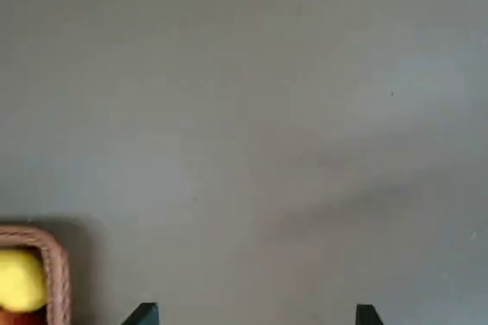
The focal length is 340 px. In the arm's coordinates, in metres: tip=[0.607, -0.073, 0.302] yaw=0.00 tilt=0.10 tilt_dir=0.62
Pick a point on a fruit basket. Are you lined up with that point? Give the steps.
Fruit basket: at (14, 236)
Going straight down, the gripper lands at: (256, 223)
Gap right in the picture ≈ -0.277 m
Gap up in the picture ≈ -0.003 m
Picture right, in the arm's axes = (cos(yaw), sin(yaw)) = (cos(0.00), sin(0.00)) = (1.000, 0.000)
Picture up, in the arm's axes = (-sin(yaw), cos(yaw)) = (0.000, 1.000)
Move = gap right · picture right + gap up · picture up = -0.277 · (1.000, 0.000) + (-0.003) · (0.000, 1.000) = (-0.277, -0.003) m
Target = tip + move = (0.607, -0.073) + (-0.277, -0.003) = (0.330, -0.076) m
Distance to move = √((-0.277)² + (-0.003)²) = 0.277 m
Lined up (within 0.02 m)? 0.277 ≥ 0.02, so no
